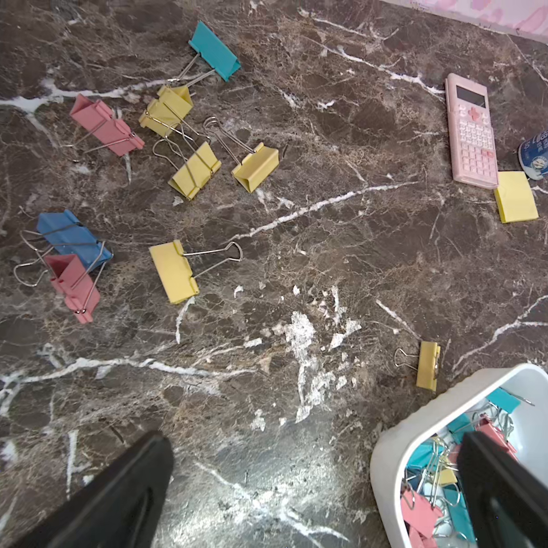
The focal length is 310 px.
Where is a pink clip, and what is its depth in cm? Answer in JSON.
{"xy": [73, 284], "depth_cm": 22.8}
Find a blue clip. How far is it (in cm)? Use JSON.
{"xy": [216, 54], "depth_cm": 33.5}
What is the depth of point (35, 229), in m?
0.258
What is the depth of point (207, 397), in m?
0.283
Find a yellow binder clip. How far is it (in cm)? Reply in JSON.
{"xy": [259, 162], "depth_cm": 32.6}
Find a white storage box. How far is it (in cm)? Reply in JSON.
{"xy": [542, 438], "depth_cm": 38.0}
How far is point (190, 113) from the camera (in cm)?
32.6
